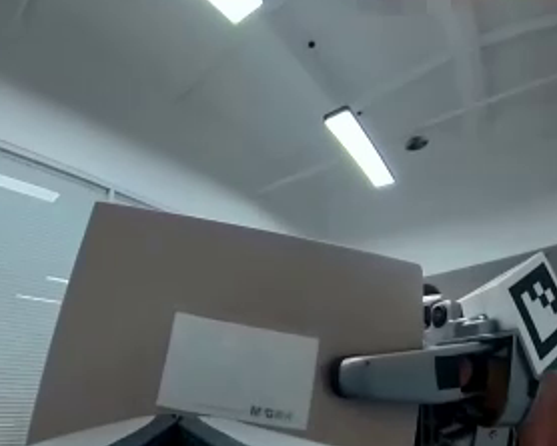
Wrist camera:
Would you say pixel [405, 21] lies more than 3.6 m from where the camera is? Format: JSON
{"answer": false}
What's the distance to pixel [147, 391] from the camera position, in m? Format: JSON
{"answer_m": 0.12}
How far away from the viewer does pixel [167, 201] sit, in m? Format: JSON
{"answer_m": 2.27}
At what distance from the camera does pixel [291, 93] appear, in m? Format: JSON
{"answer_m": 3.01}
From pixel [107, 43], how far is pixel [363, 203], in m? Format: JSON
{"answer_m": 4.03}
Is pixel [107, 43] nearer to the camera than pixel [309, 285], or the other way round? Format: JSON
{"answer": "pixel [309, 285]"}
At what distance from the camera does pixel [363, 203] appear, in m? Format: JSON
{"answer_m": 4.89}
